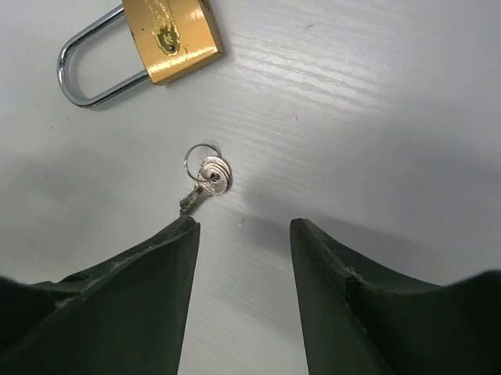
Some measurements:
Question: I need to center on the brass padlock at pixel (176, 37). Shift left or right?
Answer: left

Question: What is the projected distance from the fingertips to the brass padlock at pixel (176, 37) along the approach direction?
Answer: approximately 86 mm

